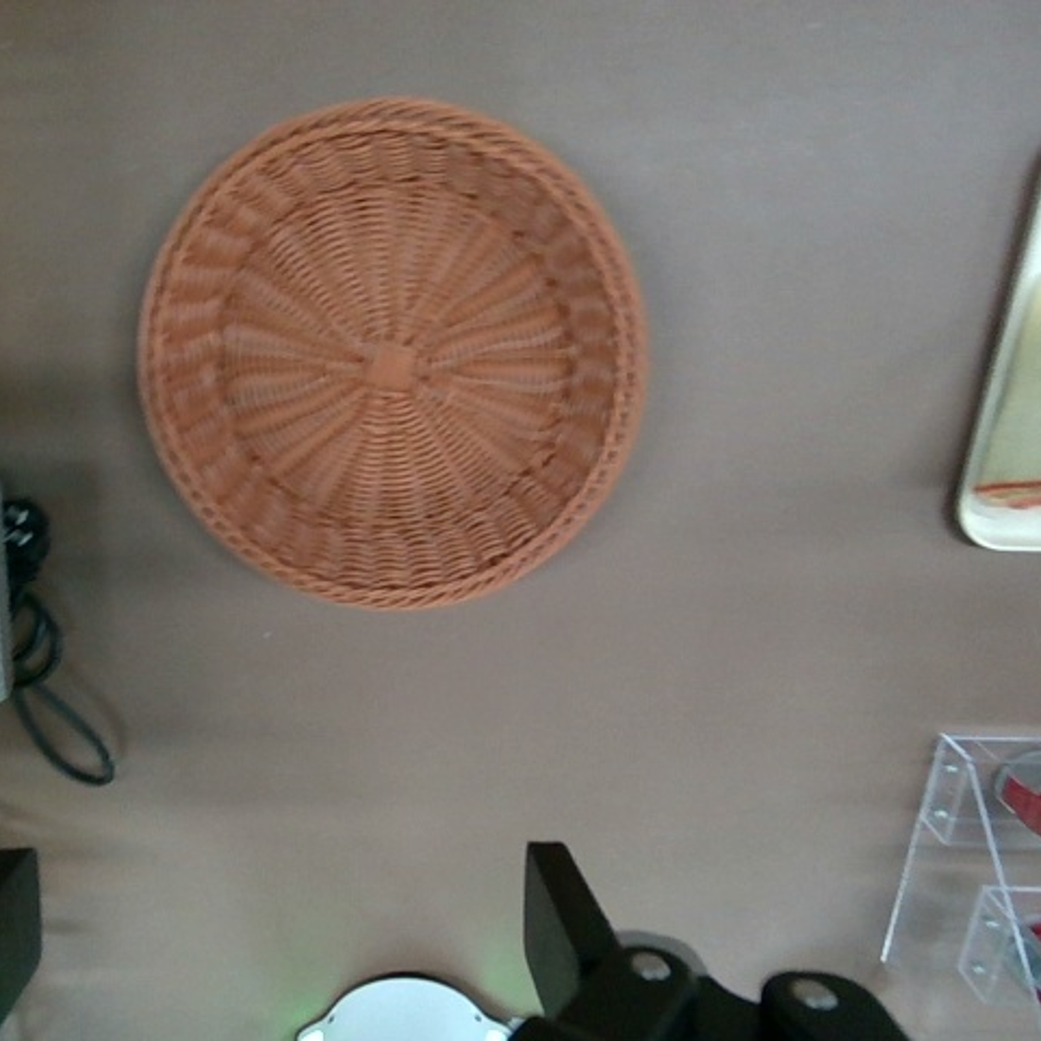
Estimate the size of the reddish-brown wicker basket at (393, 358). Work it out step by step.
Real span: about 29.1 cm
Opposite edges: (392, 100), (392, 606)
Span in the image = 606 - 100 = 506 px
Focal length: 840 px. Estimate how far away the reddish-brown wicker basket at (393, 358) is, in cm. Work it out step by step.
Depth = focal length * real span / span in the image = 840 * 29.1 / 506 = 48.3 cm
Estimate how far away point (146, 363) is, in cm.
49.4
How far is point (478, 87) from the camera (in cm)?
48.9
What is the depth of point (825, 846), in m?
0.659
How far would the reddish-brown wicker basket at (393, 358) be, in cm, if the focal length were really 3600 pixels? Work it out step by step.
Depth = focal length * real span / span in the image = 3600 * 29.1 / 506 = 207.0 cm
